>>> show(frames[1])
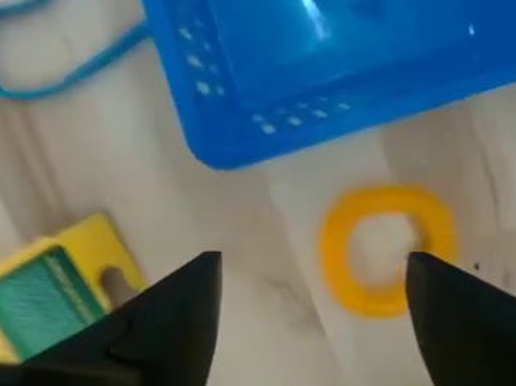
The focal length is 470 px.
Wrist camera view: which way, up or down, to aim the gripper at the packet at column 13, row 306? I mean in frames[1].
Down
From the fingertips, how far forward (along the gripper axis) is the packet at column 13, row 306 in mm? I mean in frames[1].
35mm
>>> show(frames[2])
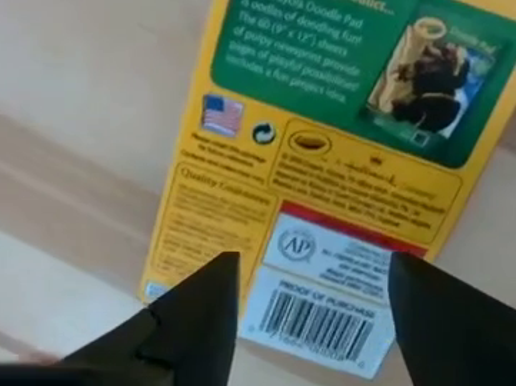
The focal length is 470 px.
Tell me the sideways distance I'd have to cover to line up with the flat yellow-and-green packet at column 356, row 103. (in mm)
9mm to the right
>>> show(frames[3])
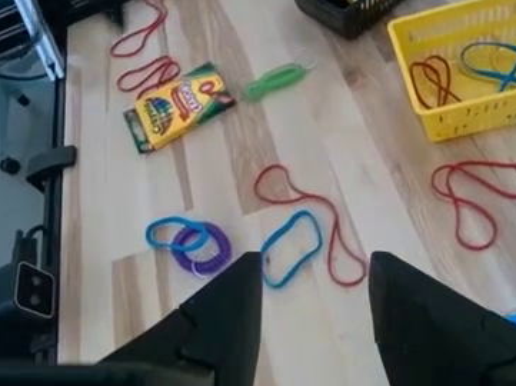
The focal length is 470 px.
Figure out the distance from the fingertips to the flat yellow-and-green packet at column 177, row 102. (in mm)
418mm
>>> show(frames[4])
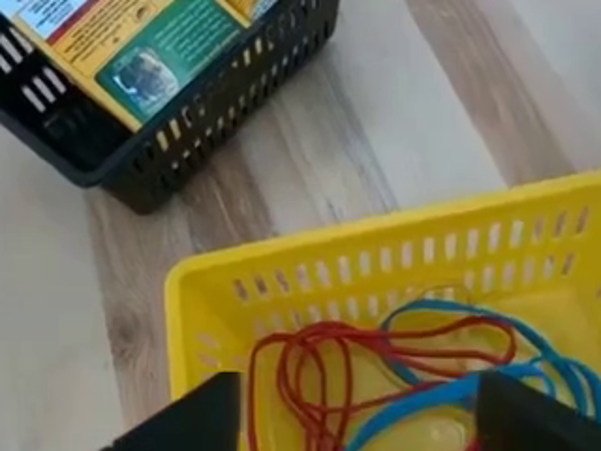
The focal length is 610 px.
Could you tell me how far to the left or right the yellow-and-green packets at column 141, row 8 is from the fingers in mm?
77mm to the left
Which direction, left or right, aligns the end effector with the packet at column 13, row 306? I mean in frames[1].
Left
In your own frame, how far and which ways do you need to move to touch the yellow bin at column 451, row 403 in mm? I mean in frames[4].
41mm to the right, 53mm down, 87mm forward
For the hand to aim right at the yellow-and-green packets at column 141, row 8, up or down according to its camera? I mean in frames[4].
Up
